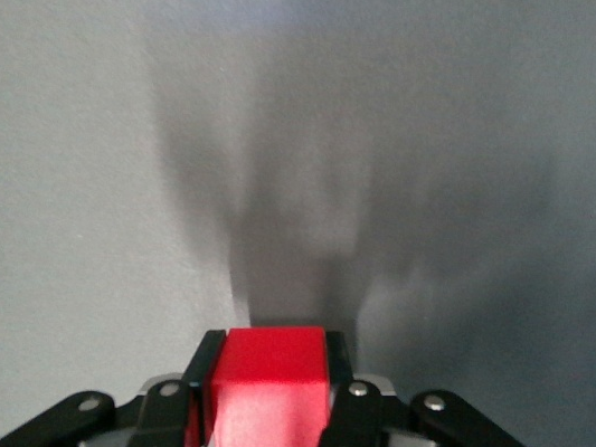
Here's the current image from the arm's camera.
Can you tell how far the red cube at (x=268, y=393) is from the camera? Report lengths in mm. 122
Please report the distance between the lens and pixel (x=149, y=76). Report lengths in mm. 143
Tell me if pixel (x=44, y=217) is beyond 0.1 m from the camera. yes
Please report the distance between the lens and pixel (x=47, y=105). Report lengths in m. 0.147
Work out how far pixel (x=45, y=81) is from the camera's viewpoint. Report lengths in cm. 14.4
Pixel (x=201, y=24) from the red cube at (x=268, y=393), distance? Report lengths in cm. 11.5
